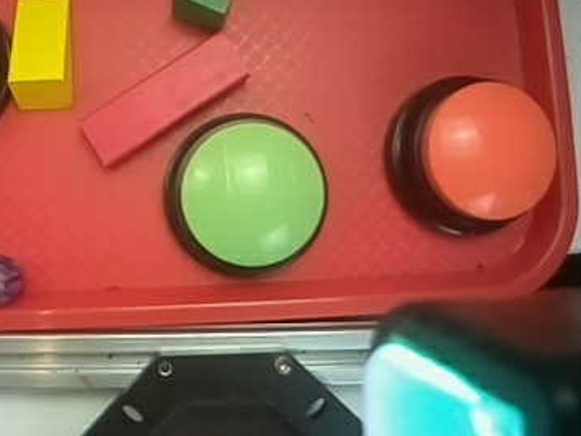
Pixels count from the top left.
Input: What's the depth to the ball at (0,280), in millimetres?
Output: 252 mm
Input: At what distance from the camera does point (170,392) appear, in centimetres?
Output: 26.9 cm
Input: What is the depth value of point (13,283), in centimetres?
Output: 25.7 cm
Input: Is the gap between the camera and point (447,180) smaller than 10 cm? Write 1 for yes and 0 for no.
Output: 0
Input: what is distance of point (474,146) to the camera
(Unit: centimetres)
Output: 30.1 cm
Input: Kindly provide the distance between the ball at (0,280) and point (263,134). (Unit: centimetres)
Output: 15.3 cm
